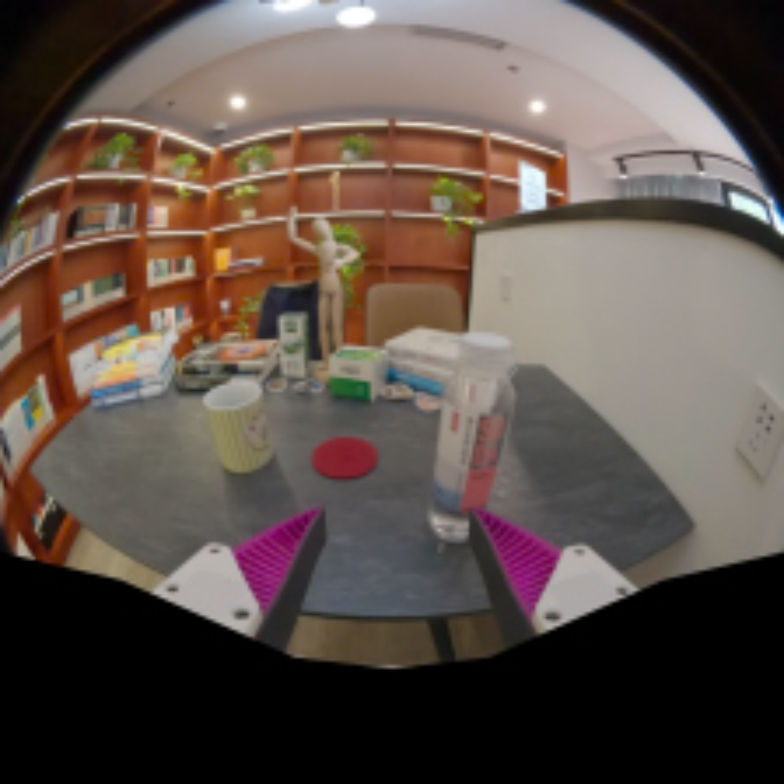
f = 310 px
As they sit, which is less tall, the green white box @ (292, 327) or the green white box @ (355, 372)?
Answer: It's the green white box @ (355, 372).
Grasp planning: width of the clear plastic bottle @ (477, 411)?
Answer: My estimate is 45 mm.
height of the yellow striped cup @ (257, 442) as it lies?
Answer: It's 94 mm tall.
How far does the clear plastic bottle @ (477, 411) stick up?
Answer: It's 192 mm tall.
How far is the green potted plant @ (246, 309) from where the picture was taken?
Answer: It's roughly 2406 mm from the lens.
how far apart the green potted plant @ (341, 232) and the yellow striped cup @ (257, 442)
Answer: My estimate is 2185 mm.
